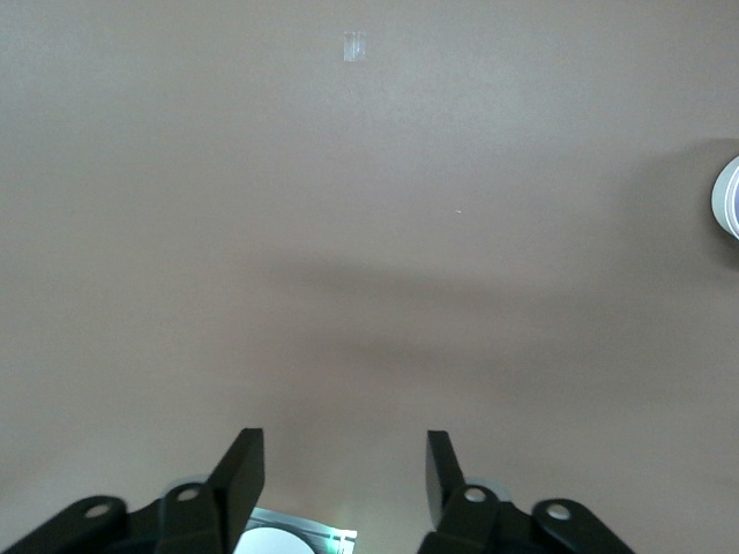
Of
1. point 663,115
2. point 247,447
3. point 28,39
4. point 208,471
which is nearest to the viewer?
point 247,447

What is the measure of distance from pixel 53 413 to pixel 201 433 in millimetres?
243

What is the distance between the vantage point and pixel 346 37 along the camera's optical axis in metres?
0.495

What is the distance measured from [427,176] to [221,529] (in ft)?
1.511

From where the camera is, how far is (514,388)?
570 millimetres

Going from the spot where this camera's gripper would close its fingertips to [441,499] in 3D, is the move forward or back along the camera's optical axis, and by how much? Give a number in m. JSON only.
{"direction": "back", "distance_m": 0.042}

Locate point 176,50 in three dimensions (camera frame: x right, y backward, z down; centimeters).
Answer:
(-23.3, -52.4, -27.4)

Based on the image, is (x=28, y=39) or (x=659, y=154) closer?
(x=659, y=154)

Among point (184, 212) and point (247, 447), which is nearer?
point (247, 447)

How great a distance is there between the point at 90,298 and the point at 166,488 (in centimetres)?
31.5

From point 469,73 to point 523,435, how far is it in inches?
17.74

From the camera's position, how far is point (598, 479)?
585mm

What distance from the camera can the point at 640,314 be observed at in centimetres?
52.6

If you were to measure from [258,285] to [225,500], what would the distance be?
1.575ft

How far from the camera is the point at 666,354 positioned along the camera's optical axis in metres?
0.534

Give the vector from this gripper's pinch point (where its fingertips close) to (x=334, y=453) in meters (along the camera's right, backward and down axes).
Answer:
(-0.045, -0.467, 0.180)

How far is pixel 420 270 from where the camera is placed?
0.549 m

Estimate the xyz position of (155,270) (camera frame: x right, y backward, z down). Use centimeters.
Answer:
(-29.3, -59.9, -1.5)

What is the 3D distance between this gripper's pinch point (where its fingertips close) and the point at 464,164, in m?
0.416

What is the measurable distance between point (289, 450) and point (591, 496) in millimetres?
418

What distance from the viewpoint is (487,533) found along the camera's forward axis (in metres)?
0.099

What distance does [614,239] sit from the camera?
510 mm

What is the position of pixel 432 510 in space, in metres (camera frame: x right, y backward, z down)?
(0.019, -0.140, 0.072)

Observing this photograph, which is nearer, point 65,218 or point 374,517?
point 65,218

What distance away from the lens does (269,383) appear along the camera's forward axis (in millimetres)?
617

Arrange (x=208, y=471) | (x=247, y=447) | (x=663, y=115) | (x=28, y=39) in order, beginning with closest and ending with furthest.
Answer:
(x=247, y=447) < (x=663, y=115) < (x=28, y=39) < (x=208, y=471)

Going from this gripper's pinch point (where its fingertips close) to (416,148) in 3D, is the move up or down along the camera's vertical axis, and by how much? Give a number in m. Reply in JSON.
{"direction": "up", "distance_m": 0.216}
